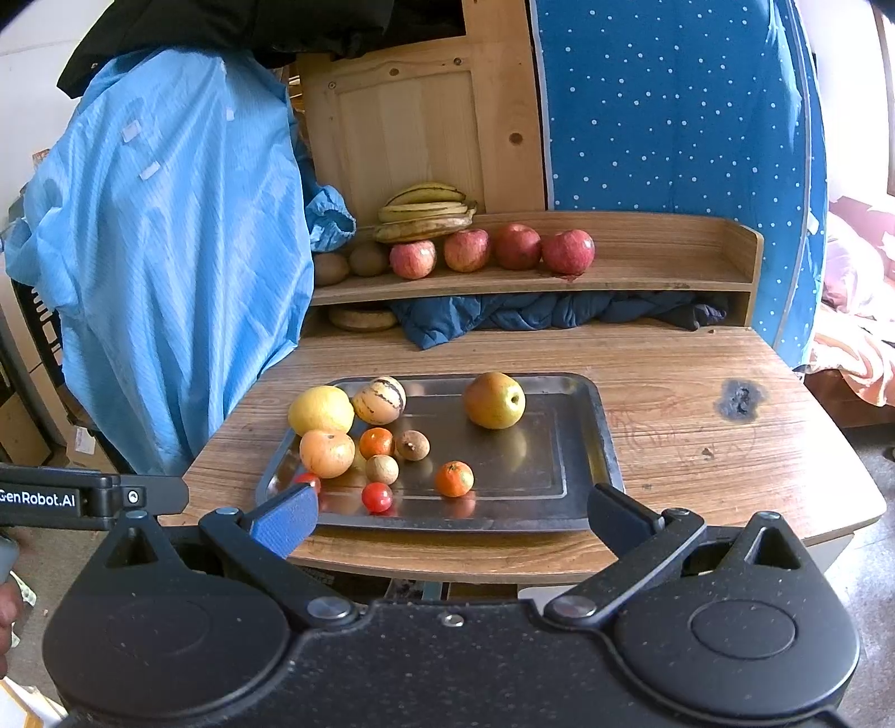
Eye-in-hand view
Q: Suppose a life-size photo of the orange fruit at (455, 479) is scaled to the real-world size of the brown-yellow pear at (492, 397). Does it get enlarged?
A: yes
Q: Should I tell someone to clear more table space for the brown-yellow pear than for the orange fruit at (455, 479)?
A: yes
